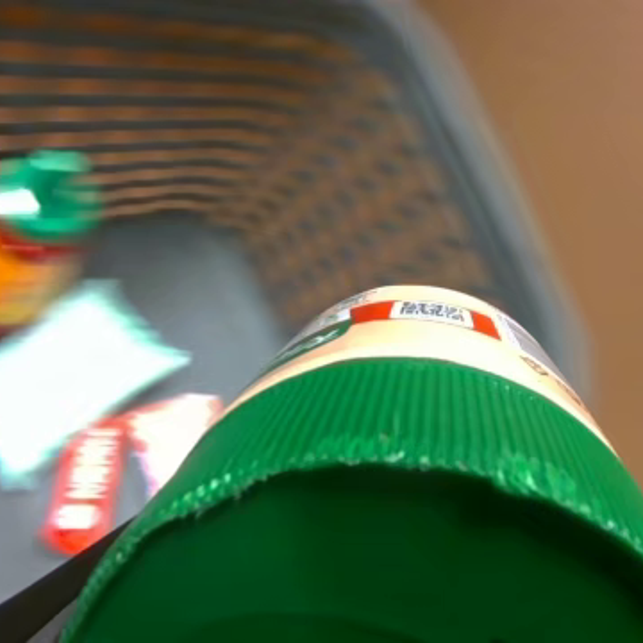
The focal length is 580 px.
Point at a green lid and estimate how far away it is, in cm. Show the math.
Pixel: (38, 197)
Edge pixels: (41, 150), (41, 240)
Size in pixels = 240 − 150 = 90 px
Physical size ≈ 4.1 cm
Distance from the camera = focal length × physical size / size in pixels = 580 × 4.1 / 90 = 26.4 cm
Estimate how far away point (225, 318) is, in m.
0.49
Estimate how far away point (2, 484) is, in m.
0.35
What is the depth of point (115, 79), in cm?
30.3
